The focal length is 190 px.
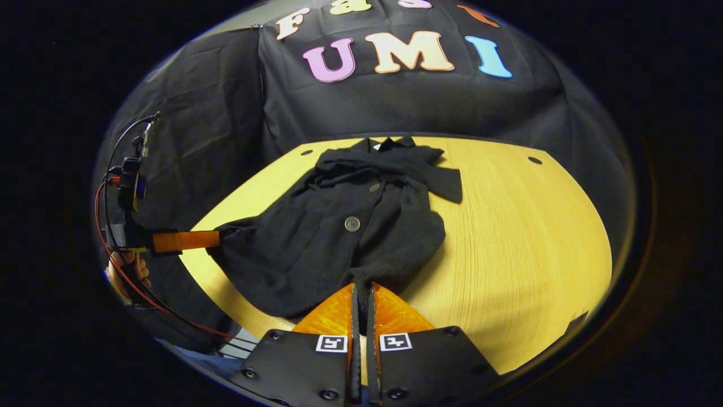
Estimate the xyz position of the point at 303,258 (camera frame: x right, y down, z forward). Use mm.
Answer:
(-75, 57, 243)

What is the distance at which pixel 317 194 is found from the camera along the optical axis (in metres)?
0.37

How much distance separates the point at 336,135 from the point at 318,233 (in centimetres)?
83.0

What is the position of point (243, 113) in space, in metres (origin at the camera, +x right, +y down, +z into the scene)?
(-0.656, -0.695, 0.741)

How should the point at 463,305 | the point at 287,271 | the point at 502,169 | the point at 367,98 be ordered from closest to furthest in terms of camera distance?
the point at 463,305, the point at 287,271, the point at 502,169, the point at 367,98

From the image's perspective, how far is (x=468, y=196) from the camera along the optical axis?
29.2 cm

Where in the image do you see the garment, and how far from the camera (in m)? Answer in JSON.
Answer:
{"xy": [339, 238], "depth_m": 0.249}

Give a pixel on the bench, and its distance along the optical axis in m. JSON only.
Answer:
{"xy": [508, 272], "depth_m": 0.166}

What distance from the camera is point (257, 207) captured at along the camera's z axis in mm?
401

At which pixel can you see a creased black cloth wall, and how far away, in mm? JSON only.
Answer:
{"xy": [406, 108], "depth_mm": 675}

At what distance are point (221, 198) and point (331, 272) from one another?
0.95 m

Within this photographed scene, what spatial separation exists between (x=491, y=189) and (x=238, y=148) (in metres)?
1.15

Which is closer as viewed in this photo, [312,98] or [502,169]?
[502,169]

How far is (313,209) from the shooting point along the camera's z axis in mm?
332

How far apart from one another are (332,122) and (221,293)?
953 mm

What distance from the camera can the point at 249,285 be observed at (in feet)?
0.68

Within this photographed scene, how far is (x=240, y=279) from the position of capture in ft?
0.69

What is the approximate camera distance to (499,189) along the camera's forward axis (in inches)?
11.46

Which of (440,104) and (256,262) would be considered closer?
(256,262)

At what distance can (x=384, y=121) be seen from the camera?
762mm
